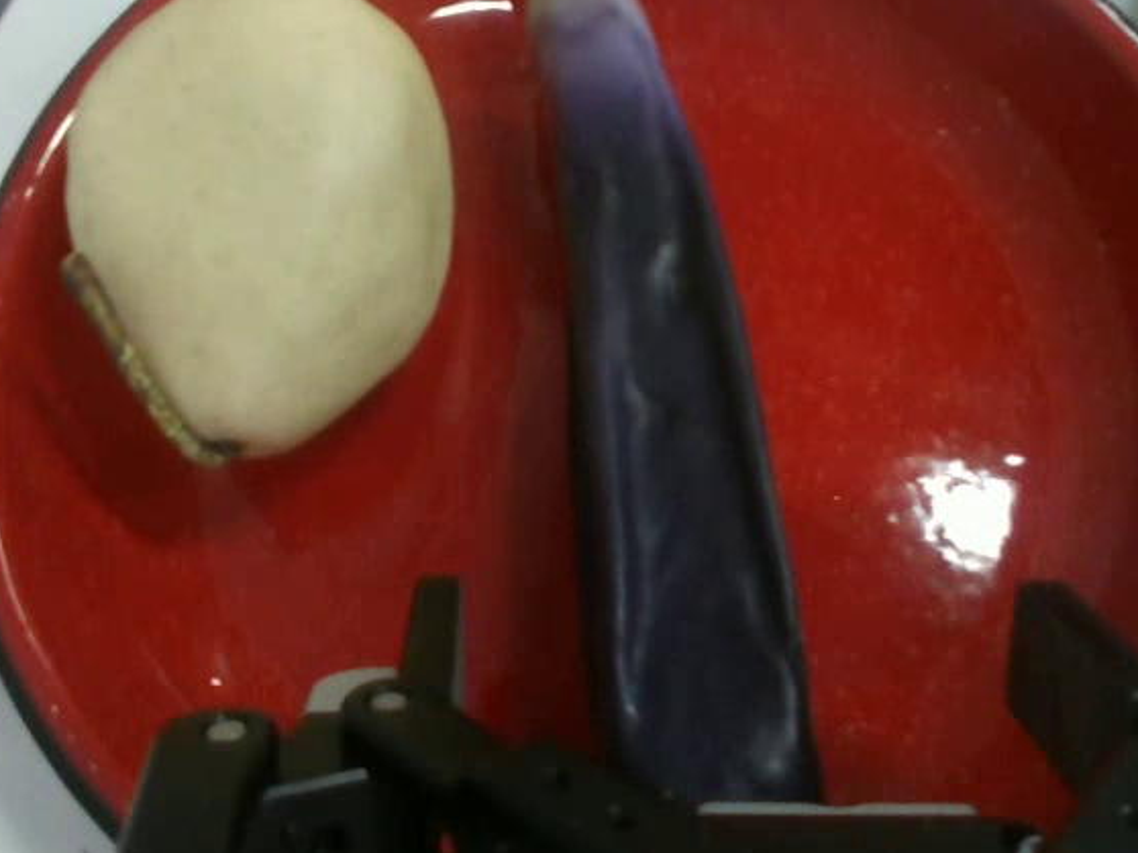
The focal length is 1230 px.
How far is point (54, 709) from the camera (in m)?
0.21
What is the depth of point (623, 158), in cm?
23.5
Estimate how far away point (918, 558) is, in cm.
23.8
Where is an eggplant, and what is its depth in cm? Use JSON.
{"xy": [678, 431], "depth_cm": 21.2}
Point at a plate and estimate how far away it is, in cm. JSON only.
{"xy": [933, 168], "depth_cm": 26.7}
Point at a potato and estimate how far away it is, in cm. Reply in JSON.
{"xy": [249, 211], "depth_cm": 20.7}
